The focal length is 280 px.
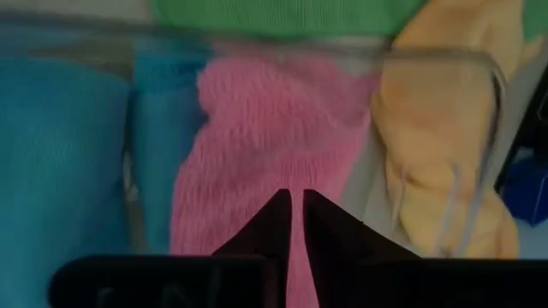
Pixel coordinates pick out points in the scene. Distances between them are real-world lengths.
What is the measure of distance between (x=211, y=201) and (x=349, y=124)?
0.11 m

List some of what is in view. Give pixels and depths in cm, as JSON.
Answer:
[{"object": "tray", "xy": [486, 62], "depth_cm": 19.1}]

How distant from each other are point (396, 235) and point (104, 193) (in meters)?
0.25

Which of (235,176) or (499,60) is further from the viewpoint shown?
(499,60)

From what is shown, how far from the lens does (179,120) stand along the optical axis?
0.467 feet

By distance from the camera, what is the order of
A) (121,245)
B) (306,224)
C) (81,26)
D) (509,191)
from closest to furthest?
(306,224)
(81,26)
(121,245)
(509,191)

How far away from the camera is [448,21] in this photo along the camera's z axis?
0.18m

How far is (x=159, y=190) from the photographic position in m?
0.14

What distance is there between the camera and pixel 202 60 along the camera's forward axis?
146mm

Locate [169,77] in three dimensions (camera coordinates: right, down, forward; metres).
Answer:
(-0.054, -0.040, 0.139)

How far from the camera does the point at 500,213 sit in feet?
0.86

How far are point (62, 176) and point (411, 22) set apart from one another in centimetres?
22.2

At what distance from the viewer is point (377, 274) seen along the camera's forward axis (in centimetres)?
4.9

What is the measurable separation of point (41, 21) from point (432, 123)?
236mm

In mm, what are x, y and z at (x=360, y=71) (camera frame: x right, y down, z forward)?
(59, -60, 195)

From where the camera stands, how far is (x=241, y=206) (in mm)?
158

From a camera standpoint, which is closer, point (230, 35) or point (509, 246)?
point (230, 35)

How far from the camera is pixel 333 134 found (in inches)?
7.17
